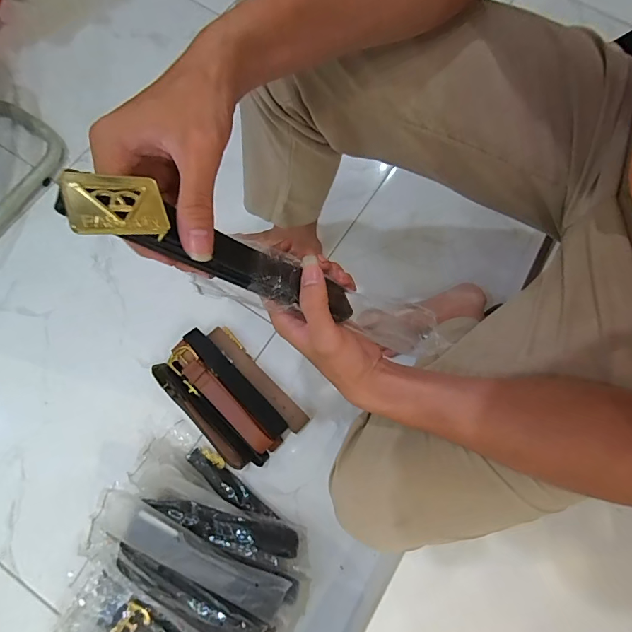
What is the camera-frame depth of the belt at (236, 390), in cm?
73.6
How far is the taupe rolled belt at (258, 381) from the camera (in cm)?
76.2
